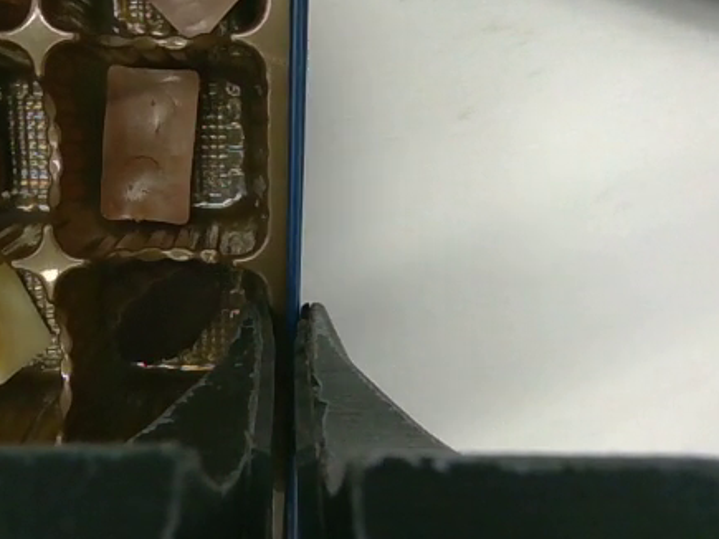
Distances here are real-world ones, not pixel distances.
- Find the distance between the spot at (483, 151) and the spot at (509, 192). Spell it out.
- two centimetres
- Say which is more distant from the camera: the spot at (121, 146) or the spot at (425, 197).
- the spot at (425, 197)
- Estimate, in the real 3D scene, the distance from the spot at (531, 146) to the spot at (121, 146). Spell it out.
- fifteen centimetres
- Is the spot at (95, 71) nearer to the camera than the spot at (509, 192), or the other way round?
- the spot at (95, 71)
